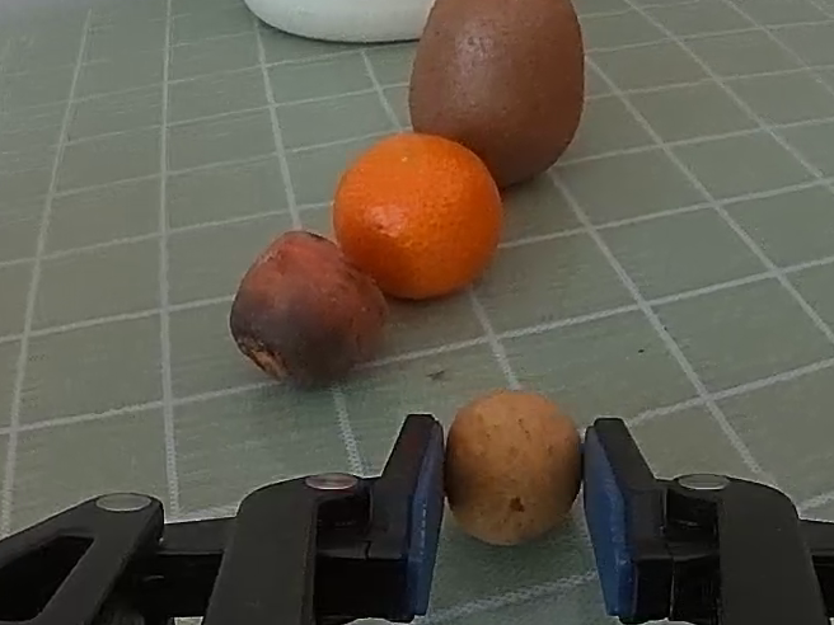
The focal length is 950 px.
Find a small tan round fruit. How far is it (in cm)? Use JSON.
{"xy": [511, 464], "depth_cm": 13.4}
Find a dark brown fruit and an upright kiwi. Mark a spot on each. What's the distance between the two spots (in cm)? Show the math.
Dark brown fruit: pixel (308, 305), depth ≈ 18.3 cm
Upright kiwi: pixel (499, 70), depth ≈ 23.4 cm
Offset across the image ≈ 6.5 cm
Depth offset = 23.4 - 18.3 = 5.1 cm
Total distance = sqrt(offset across the image^2 + depth offset^2) = sqrt(6.5^2 + 5.1^2) = 8.3 cm
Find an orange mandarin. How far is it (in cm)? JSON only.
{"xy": [416, 216], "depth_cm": 20.5}
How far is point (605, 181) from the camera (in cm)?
26.5
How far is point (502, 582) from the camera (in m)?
0.156
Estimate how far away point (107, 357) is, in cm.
20.5
